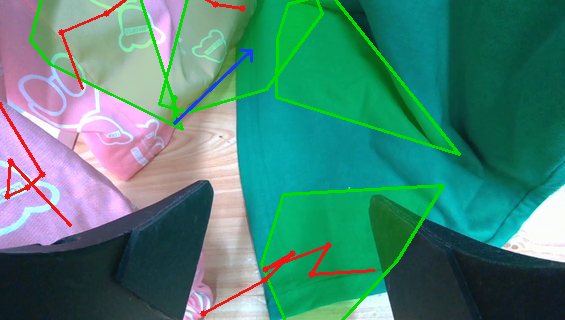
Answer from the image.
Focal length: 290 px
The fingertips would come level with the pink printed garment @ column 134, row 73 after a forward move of 0.08 metres.
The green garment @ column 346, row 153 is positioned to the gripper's right.
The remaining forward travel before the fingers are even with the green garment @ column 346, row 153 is 0.07 metres.
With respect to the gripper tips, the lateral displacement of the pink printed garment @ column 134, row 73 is 0.10 metres to the left.
